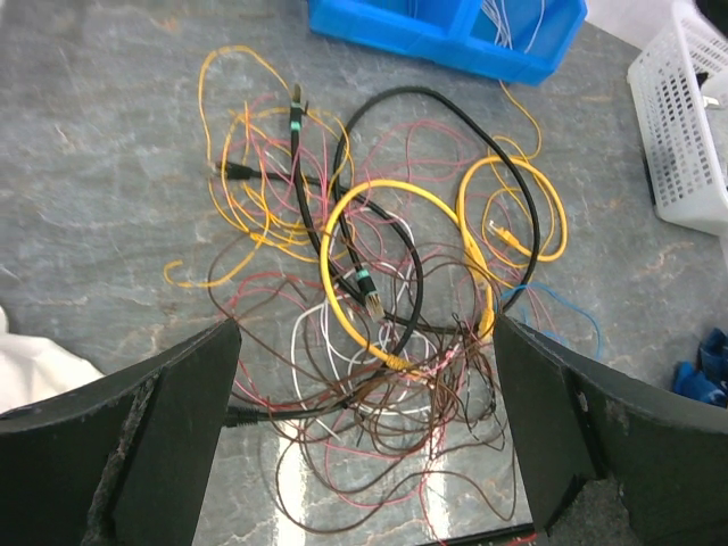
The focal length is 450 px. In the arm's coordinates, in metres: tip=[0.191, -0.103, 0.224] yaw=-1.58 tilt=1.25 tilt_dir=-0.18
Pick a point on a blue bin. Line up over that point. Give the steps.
Blue bin: pixel (451, 33)
Where the gripper would land: (239, 383)
Gap right in the picture ≈ 0.169 m
Gap up in the picture ≈ 0.352 m
Picture right, in the arm's axes = (cos(yaw), sin(yaw)) = (cos(-1.58), sin(-1.58)) = (-0.009, -1.000)
Picture up, in the arm's axes = (-sin(yaw), cos(yaw)) = (1.000, -0.009)
Move = gap right × picture right + gap up × picture up = 0.169 × (-0.009, -1.000) + 0.352 × (1.000, -0.009) = (0.350, -0.172) m
Target = tip + move = (0.191, -0.103) + (0.350, -0.172) = (0.541, -0.275) m
Distance to move = √(0.350² + (-0.172)²) = 0.390 m
Already lined up (within 0.02 m)? 0.390 ≥ 0.02, so no
